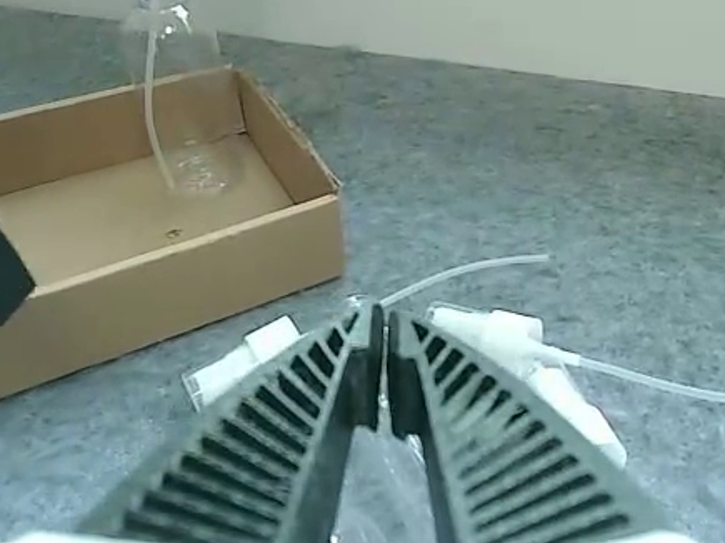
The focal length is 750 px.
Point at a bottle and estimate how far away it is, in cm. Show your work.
Location: (164, 42)
Edges: (120, 46), (201, 26)
Size in pixels = sqrt((201 - 120)^2 + (46 - 26)^2) = 83 px
Real size ≈ 3.7 cm
Distance from the camera = focal length * real size / size in pixels = 750 * 3.7 / 83 = 33.4 cm
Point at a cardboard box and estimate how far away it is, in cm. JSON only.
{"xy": [134, 264], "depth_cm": 26.6}
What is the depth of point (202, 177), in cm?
38.1
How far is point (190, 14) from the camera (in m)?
0.341
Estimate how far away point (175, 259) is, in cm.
27.3
